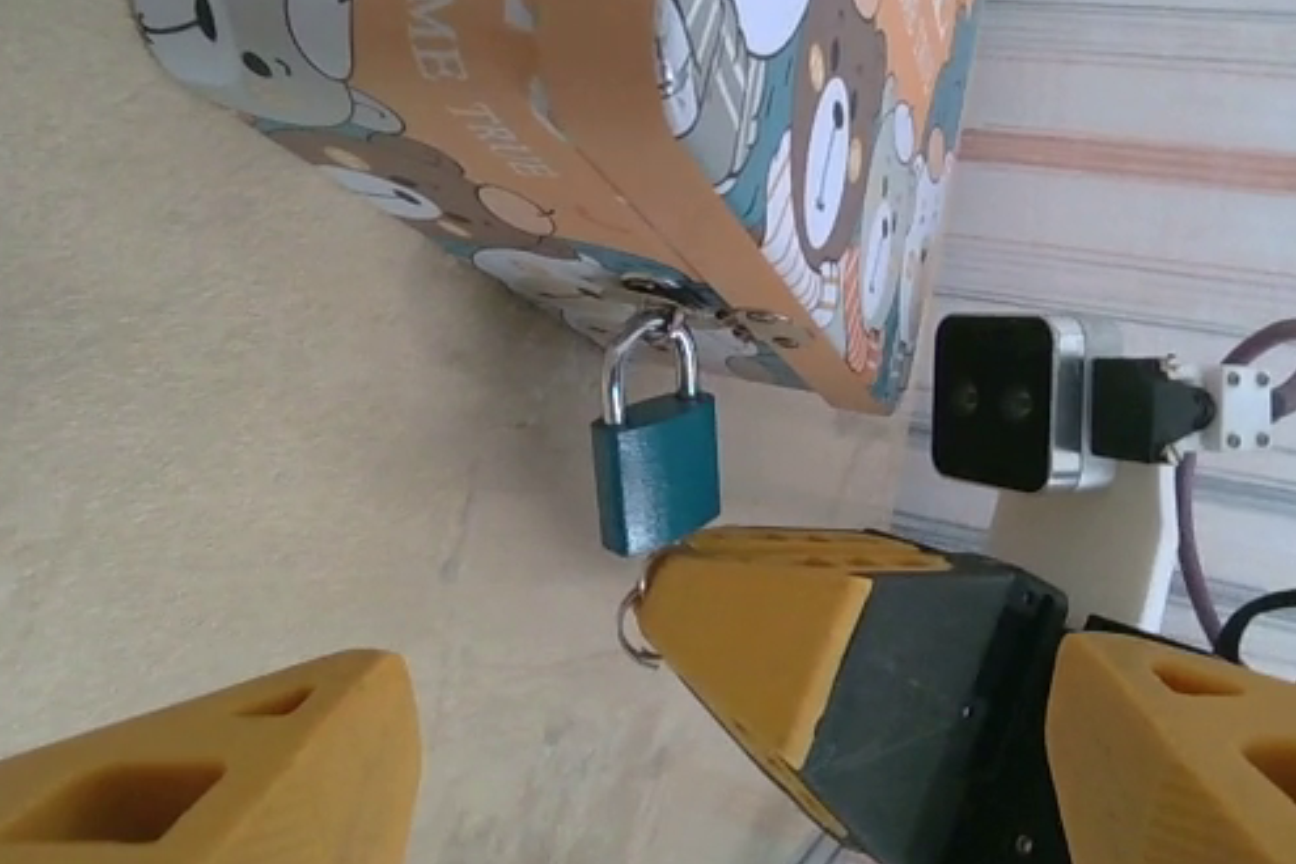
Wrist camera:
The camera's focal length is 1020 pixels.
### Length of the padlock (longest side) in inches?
1.7

